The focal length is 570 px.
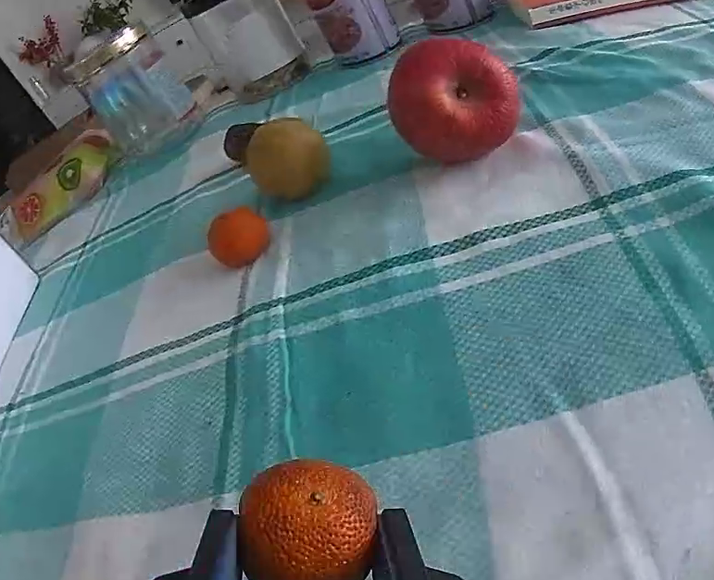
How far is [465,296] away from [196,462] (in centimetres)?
12.7

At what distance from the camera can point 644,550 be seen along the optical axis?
0.128 meters

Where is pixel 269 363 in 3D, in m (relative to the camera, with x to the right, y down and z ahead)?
(-0.037, 0.031, 0.238)

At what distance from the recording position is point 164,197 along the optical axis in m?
0.435

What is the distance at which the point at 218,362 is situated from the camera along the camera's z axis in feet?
0.832

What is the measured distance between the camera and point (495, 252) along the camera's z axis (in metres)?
0.237

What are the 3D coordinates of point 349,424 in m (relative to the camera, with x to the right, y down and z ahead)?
(-0.002, 0.048, 0.200)

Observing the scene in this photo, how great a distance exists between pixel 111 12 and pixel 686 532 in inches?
124.53

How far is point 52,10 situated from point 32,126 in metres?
0.694

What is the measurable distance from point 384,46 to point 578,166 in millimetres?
273

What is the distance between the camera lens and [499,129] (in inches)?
10.63

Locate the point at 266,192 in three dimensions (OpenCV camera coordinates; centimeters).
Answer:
(-5.2, -5.8, 33.1)

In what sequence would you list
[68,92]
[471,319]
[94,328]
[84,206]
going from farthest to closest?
[68,92] > [84,206] > [94,328] > [471,319]

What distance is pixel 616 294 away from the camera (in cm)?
19.5

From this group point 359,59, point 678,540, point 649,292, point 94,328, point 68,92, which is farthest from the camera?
point 68,92

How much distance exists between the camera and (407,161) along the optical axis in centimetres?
31.7

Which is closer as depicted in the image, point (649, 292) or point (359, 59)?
point (649, 292)

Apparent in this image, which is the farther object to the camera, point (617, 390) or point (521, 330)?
point (521, 330)

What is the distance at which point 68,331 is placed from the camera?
346 millimetres

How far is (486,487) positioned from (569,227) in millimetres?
122

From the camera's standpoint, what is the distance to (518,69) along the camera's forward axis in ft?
1.163

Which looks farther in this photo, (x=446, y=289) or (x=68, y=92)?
(x=68, y=92)

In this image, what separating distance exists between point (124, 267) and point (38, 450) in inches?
5.84
